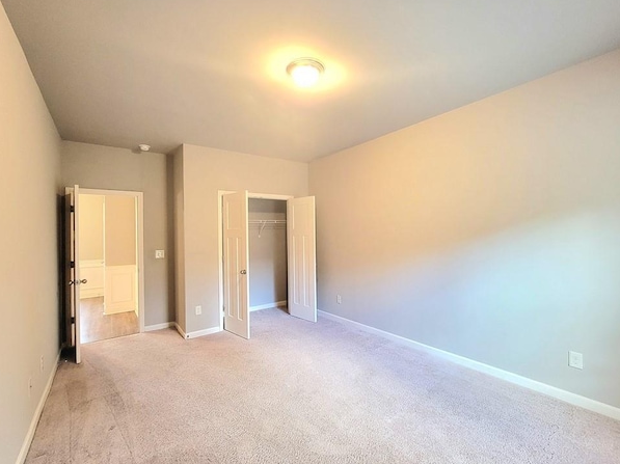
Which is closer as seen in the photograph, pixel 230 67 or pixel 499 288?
pixel 230 67

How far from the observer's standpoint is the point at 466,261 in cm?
304

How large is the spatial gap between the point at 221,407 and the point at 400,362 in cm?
181

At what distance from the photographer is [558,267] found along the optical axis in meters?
2.44

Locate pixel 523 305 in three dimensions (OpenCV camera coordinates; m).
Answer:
(1.86, 0.64, 2.64)

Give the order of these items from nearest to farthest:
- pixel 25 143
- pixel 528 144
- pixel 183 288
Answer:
pixel 25 143 < pixel 528 144 < pixel 183 288

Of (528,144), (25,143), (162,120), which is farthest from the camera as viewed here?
(162,120)

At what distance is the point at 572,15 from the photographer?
176cm

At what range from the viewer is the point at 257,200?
18.1 ft

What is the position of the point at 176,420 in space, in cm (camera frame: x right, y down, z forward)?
(-99, 139, 224)

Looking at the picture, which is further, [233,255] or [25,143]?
[233,255]

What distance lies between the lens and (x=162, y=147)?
4177 mm

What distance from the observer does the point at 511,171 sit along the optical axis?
2.70 meters

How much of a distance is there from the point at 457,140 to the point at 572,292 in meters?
1.67

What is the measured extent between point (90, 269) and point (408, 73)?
24.9 ft

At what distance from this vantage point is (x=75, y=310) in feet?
11.1

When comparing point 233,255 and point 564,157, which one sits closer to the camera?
point 564,157

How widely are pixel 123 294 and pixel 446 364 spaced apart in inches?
217

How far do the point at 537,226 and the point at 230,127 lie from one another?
3206 mm

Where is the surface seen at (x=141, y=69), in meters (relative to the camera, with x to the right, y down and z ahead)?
(-1.25, -1.21, 2.23)

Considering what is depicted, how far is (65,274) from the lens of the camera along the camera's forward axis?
3675 millimetres

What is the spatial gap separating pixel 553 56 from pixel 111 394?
4.40m

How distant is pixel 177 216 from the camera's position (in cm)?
434
